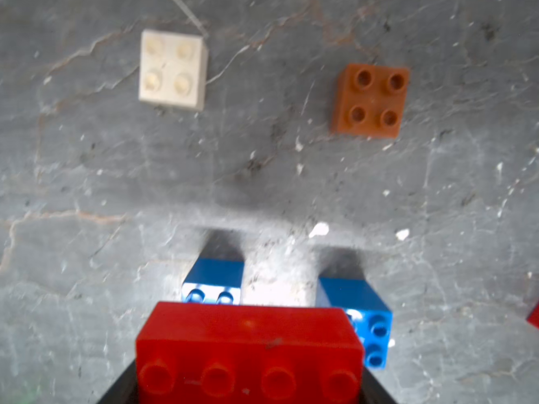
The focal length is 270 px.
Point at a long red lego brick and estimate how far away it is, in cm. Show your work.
Pixel: (246, 372)
Edge pixels: (137, 373), (360, 381)
Apparent size = √((360 - 137)² + (381 - 373)²) = 223 px
Actual size ≈ 6.1 cm
Distance = focal length × actual size / apparent size = 270 × 6.1 / 223 = 7.4 cm
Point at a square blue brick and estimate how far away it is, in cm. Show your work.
Pixel: (213, 280)
Edge pixels: (184, 279), (241, 284)
Apparent size = √((241 - 184)² + (284 - 279)²) = 57 px
Actual size ≈ 3.1 cm
Distance = focal length × actual size / apparent size = 270 × 3.1 / 57 = 14.7 cm
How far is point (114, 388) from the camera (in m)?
0.078
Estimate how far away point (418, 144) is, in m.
0.163
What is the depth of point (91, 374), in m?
0.205
